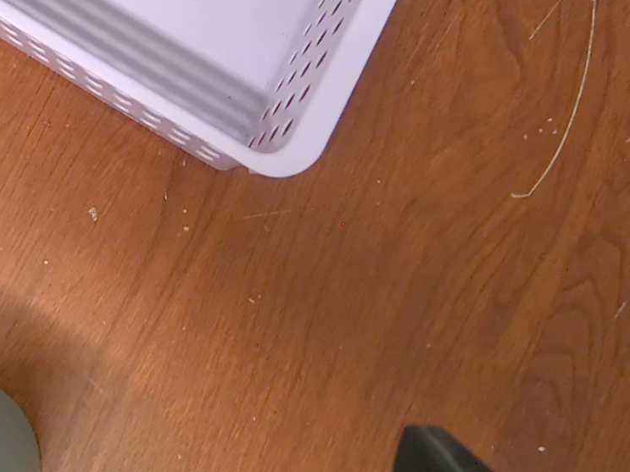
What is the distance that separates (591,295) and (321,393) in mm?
143

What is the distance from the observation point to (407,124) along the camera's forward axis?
0.313 m

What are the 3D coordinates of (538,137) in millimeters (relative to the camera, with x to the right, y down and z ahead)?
(107, -50, 338)

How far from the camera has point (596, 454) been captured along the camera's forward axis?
13.42 inches

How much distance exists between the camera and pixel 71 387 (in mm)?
255

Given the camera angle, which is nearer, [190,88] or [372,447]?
[190,88]

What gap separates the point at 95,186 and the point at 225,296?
0.079 meters

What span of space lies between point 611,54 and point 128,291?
0.278 metres

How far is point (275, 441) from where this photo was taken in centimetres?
28.8

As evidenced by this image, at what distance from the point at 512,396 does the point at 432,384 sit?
0.039 meters

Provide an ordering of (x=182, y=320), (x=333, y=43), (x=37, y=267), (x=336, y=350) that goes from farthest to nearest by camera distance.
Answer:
(x=336, y=350)
(x=182, y=320)
(x=37, y=267)
(x=333, y=43)

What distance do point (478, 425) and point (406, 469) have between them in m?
0.227

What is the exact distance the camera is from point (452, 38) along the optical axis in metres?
0.324

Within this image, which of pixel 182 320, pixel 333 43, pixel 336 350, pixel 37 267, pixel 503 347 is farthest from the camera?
pixel 503 347

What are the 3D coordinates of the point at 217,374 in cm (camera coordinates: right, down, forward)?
(-4.8, 6.0, 27.9)

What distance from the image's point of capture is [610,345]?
0.346 metres

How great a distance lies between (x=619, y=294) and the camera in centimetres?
34.9

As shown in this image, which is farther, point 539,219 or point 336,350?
point 539,219

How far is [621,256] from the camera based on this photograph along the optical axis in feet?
1.149

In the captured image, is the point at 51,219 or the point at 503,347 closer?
the point at 51,219

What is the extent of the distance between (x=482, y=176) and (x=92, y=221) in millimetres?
197

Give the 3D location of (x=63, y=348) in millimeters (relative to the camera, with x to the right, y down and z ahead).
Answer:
(-116, 50, 254)

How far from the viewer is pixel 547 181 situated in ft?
1.110
